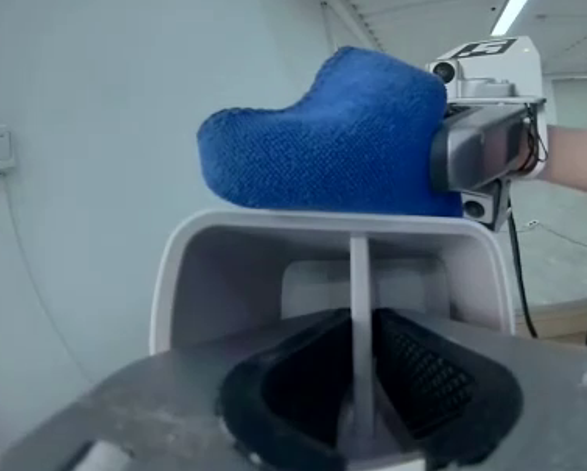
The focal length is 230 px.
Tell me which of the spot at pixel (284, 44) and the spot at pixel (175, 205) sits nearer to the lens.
the spot at pixel (175, 205)
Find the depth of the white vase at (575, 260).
This image doesn't seem to have a white vase in it.
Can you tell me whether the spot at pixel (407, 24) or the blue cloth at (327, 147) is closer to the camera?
the blue cloth at (327, 147)
